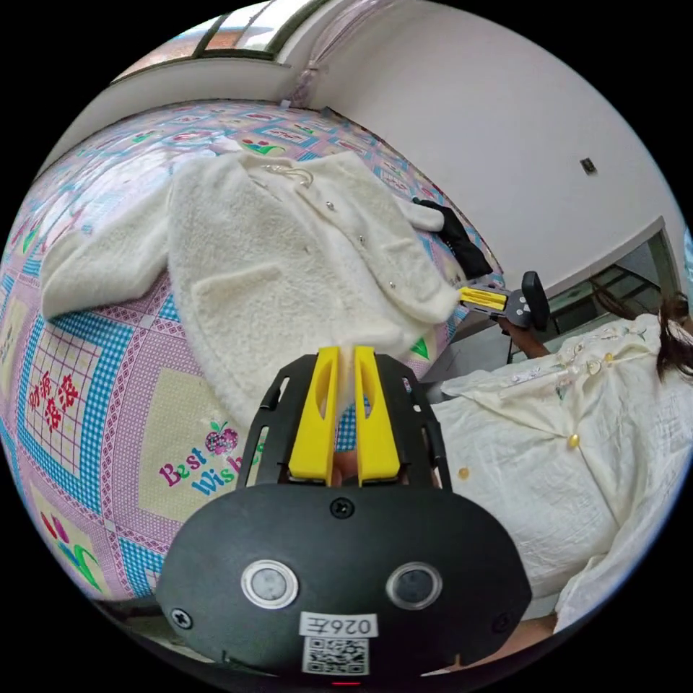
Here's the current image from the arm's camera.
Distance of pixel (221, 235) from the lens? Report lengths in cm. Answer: 19.0 centimetres
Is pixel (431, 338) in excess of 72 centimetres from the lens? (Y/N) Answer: N
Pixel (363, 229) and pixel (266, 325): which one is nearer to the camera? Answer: pixel (266, 325)
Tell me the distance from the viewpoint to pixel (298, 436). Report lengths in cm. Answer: 7.2 centimetres
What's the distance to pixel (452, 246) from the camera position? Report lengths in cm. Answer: 58.7 centimetres
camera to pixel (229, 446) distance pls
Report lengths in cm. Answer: 17.1 centimetres
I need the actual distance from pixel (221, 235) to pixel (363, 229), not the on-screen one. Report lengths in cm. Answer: 24.8 centimetres
